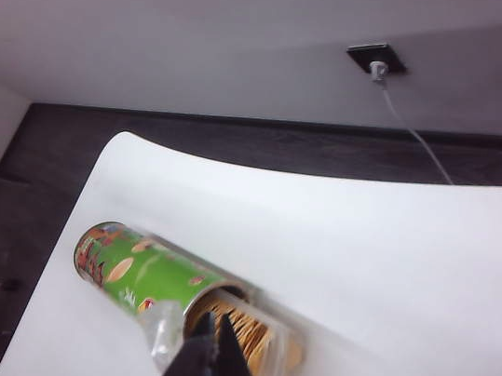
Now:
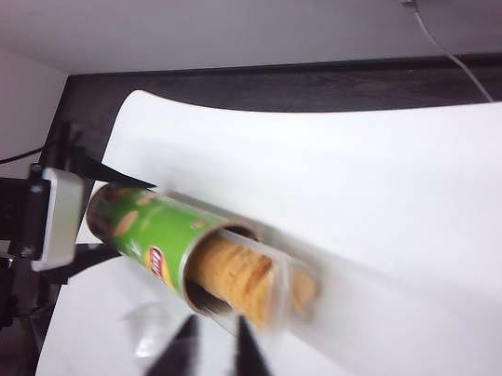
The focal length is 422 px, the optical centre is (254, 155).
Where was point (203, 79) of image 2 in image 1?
[174, 123]
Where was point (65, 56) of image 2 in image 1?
[32, 84]
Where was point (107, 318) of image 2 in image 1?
[71, 364]
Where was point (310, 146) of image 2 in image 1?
[300, 209]
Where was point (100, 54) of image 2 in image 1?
[70, 87]
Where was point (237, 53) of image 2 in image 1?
[212, 103]
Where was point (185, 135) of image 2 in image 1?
[173, 184]
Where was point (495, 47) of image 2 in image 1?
[450, 128]
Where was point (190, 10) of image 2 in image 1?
[173, 59]
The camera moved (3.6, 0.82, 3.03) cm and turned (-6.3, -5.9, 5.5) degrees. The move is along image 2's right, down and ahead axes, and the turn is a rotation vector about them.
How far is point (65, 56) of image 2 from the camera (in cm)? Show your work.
In image 1: (32, 84)
Lens distortion: small
Without the rotation = (32, 84) rotated by (6.3, 5.9, -5.5) degrees = (73, 59)
Disparity in x = 73 − 65 = 8 px, too small to triangulate
Depth by eye ≈ 247.4 cm
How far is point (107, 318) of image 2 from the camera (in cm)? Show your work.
In image 1: (71, 364)
Lens distortion: small
Without the rotation = (71, 364) rotated by (6.3, 5.9, -5.5) degrees = (144, 316)
Disparity in x = 144 − 107 = 37 px
Pixels from centre = 144 − 254 = -110 px
Depth = (focal length × move right − pixels from centre × move ahead) ÷ disparity = (422 × 3.6 − (-110) × 3.03) ÷ 37 = (1519.2 − (-333.3)) ÷ 37 = 1852.5 ÷ 37 = 50.1 cm
